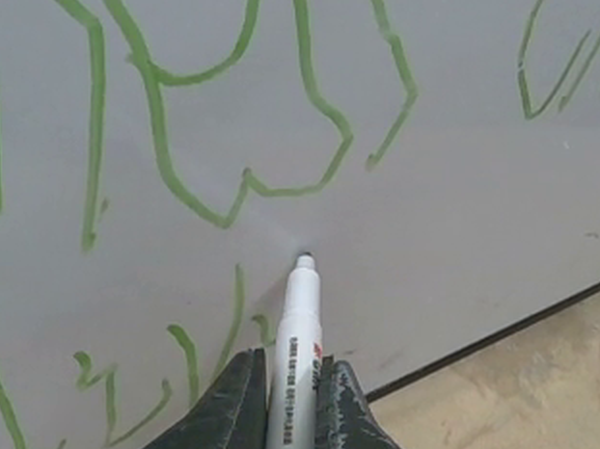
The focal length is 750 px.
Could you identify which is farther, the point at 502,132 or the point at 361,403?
the point at 502,132

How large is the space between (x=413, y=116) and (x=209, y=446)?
105mm

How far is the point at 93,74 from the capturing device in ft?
0.424

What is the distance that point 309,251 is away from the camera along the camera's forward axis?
19.0 centimetres

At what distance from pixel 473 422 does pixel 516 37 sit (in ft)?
0.562

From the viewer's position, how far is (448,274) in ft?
0.769

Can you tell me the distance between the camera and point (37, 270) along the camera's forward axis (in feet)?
0.491

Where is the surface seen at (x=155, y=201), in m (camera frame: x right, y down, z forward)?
(-0.029, -0.005, 0.154)

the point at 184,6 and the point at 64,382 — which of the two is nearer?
the point at 184,6

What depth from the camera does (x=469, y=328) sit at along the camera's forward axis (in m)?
0.270

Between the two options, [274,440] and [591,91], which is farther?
[591,91]

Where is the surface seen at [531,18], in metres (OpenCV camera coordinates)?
(0.055, -0.048, 0.176)

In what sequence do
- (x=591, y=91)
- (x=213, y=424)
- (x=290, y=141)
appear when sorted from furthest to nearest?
(x=591, y=91) > (x=290, y=141) > (x=213, y=424)

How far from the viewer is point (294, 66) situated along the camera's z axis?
15.0cm

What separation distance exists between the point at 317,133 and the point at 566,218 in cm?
12.4

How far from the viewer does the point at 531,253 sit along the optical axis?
0.838 feet

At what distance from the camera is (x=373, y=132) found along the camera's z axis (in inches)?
6.84

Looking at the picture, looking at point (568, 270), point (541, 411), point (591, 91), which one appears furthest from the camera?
point (541, 411)

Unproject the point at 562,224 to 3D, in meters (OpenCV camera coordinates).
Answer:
(0.090, 0.000, 0.253)

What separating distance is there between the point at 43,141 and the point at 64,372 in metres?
0.063

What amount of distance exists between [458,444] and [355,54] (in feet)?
0.608

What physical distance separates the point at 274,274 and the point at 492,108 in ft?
0.228

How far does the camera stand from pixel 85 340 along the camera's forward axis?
0.554ft
